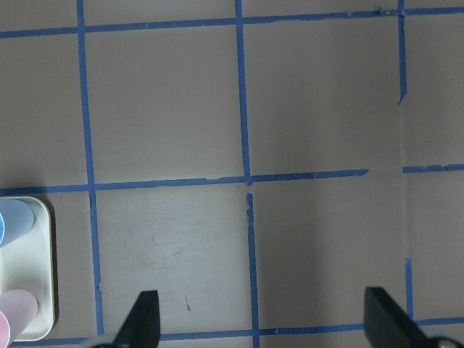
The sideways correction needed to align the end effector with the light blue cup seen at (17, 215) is 31.7 centimeters to the left.
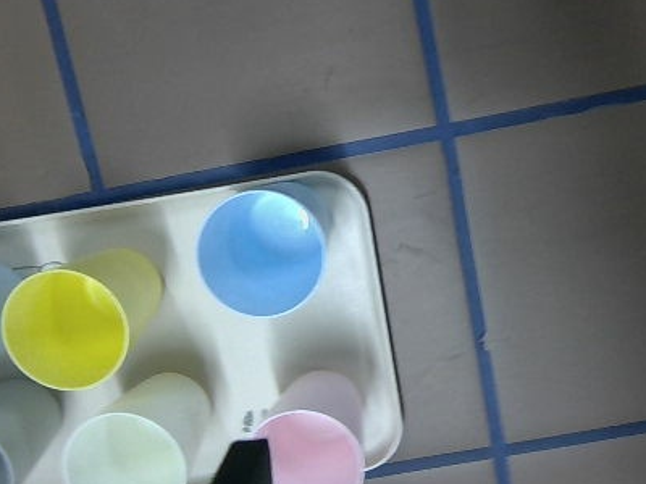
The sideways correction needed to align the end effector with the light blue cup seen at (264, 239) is 12.4 centimeters to the left.
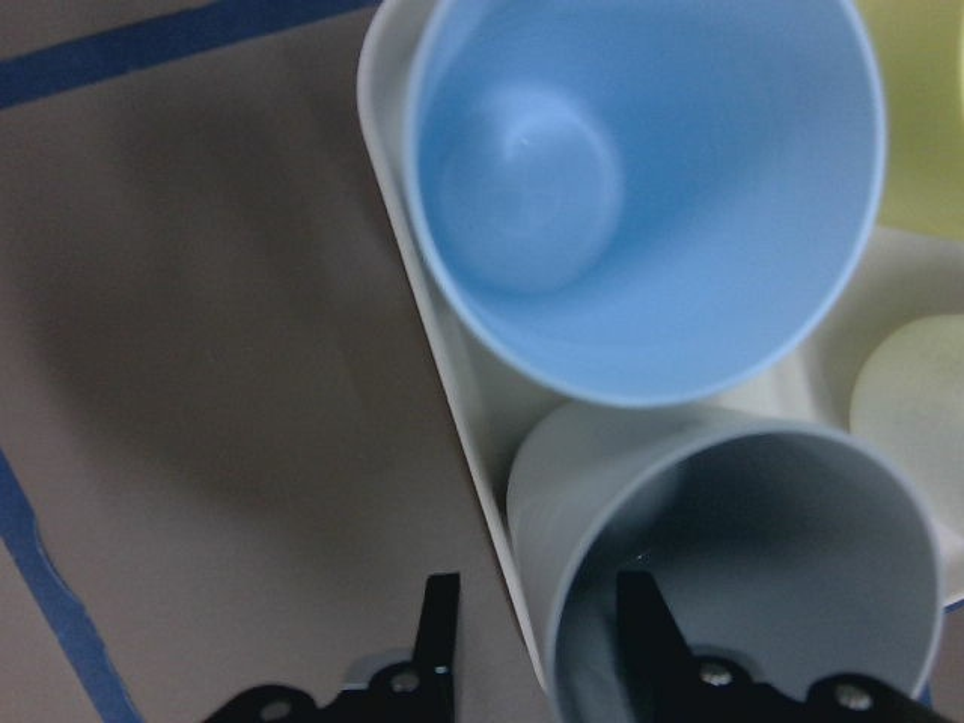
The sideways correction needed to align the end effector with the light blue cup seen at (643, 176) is 2.5 centimeters to the right.
